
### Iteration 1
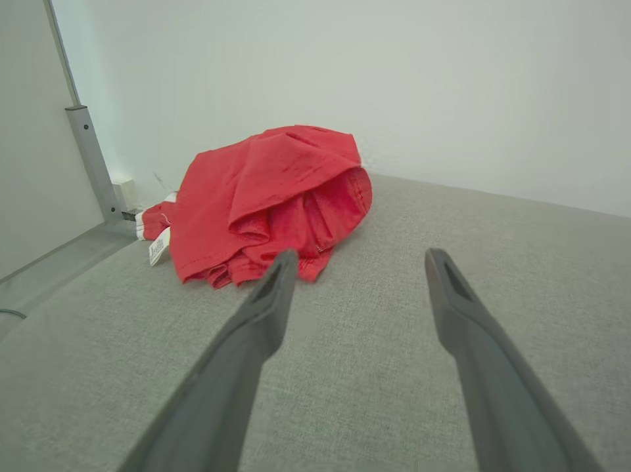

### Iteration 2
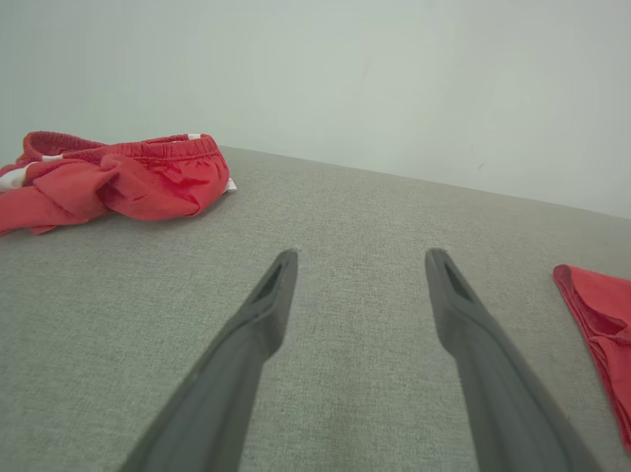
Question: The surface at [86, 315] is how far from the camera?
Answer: Approx. 9 inches.

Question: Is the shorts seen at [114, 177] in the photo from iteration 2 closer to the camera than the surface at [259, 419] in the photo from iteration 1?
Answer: No.

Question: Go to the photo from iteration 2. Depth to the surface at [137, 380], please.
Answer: Approx. 8 inches.

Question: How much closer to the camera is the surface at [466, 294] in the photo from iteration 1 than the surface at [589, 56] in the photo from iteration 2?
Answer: 17 inches.

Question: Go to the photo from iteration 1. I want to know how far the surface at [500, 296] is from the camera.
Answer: Approx. 10 inches.

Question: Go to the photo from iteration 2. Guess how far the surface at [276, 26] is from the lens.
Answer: Approx. 23 inches.

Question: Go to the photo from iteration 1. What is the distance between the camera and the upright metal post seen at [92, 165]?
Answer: Approx. 35 inches.

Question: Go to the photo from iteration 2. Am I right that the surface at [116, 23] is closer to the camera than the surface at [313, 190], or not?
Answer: No.

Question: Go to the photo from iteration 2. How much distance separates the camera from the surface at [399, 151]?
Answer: Approx. 26 inches.

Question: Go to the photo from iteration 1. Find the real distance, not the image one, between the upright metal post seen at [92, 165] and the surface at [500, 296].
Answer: Approx. 39 inches.

